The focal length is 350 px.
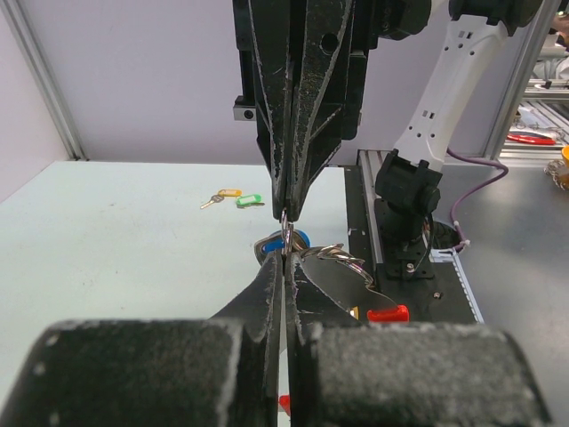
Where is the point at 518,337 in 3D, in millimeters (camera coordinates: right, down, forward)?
(291, 153, 433)

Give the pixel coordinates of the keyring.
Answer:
(286, 234)

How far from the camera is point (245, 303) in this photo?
3.53 inches

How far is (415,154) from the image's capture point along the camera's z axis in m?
0.485

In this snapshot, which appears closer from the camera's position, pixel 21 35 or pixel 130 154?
pixel 21 35

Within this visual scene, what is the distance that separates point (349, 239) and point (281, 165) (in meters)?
0.455

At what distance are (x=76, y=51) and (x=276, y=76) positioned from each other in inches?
32.40

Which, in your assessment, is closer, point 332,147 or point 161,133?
point 332,147

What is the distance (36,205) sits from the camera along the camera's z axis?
0.698 metres

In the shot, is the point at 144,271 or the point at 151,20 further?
the point at 151,20

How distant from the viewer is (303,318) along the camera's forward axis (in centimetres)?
7.9

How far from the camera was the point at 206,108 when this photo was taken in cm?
82.3

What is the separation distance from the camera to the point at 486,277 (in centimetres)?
51.6

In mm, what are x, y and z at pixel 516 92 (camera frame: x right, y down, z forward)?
(483, -260, 727)

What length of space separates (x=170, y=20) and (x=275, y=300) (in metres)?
0.794

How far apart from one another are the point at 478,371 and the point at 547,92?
1.448 meters

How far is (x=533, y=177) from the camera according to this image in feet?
2.449

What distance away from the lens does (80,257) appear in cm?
57.4
